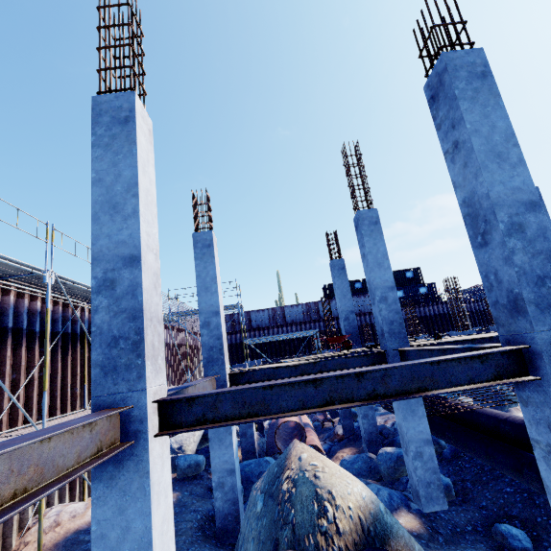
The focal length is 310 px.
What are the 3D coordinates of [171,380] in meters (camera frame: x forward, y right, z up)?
(20.45, -6.96, -7.07)

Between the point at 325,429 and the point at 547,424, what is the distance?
17.3 m

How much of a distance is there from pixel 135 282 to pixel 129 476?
2.07 m

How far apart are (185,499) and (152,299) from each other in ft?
27.2

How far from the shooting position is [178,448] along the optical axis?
12.0m

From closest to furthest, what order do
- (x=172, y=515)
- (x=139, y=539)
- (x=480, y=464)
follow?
(x=139, y=539)
(x=172, y=515)
(x=480, y=464)

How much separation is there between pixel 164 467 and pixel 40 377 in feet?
28.2

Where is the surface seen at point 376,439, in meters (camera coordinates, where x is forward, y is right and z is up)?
(12.22, 4.07, -6.61)

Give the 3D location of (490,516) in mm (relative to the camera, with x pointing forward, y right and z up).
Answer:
(7836, 5574, -6287)

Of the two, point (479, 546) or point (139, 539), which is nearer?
point (139, 539)

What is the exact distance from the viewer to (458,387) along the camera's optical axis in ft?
11.7

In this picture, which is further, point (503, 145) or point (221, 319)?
point (221, 319)

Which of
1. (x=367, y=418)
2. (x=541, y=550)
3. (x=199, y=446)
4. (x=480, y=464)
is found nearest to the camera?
(x=541, y=550)

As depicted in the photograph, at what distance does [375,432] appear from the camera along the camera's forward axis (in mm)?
12278

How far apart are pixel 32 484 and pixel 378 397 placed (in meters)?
3.23

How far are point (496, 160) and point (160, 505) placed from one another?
5.77 metres

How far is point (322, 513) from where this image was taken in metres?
4.23

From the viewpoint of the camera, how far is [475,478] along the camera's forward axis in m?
9.27

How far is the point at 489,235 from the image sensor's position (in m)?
3.97

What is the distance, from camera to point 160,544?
125 inches

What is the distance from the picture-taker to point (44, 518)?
8.27 m

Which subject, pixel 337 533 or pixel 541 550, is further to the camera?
pixel 541 550

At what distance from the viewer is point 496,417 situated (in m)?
7.95
